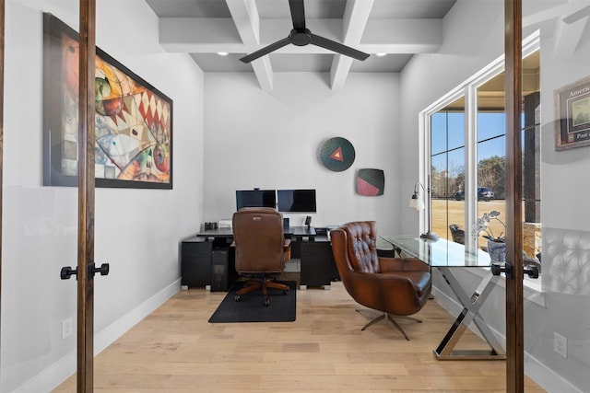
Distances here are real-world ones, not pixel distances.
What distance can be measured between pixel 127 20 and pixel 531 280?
340 centimetres

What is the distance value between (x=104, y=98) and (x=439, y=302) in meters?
3.75

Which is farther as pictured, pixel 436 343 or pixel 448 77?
pixel 448 77

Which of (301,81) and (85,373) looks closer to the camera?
(85,373)

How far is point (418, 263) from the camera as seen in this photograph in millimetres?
2998

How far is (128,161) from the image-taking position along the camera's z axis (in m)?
2.64

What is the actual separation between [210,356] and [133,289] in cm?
104

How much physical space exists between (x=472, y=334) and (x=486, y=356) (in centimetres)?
19

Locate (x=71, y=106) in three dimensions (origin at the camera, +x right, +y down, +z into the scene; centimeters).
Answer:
(-112, -45, 149)

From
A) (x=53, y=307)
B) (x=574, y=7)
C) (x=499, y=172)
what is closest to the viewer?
(x=574, y=7)

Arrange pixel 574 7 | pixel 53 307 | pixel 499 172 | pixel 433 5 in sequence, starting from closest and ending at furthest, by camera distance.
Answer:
1. pixel 574 7
2. pixel 53 307
3. pixel 499 172
4. pixel 433 5

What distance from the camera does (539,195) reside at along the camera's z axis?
4.13 ft

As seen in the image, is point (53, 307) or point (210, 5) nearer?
point (53, 307)

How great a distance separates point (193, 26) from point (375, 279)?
3.11 metres

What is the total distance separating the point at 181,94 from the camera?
145 inches

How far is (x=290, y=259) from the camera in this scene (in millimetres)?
4379

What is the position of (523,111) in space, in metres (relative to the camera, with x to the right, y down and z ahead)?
(0.92, -0.34, 1.19)

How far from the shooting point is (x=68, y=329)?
1.40m

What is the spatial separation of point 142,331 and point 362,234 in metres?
2.19

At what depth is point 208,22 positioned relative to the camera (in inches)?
122

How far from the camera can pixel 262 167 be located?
4383 mm

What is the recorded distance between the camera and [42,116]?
1.62 meters

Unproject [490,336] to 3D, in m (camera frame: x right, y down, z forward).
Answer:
(1.37, 0.98, 2.08)
